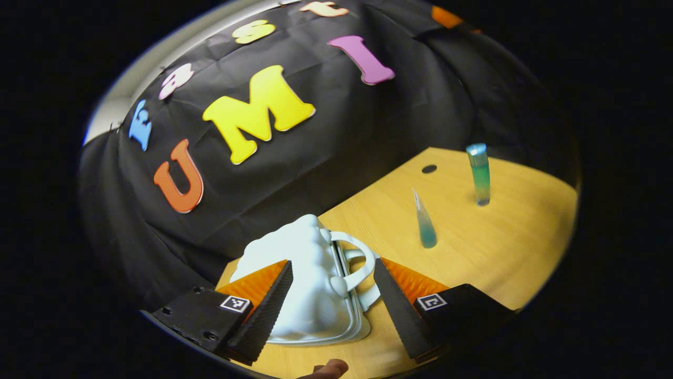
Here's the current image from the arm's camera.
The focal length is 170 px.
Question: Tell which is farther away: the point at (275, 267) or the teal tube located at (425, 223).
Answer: The teal tube located at (425, 223) is further.

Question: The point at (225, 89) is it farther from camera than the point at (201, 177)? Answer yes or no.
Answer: no

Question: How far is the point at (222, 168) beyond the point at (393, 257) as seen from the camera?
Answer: Looks like 20.2 cm.

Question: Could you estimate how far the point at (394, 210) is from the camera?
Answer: Depth: 41.7 cm.

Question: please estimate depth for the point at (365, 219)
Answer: That's 45.2 cm.

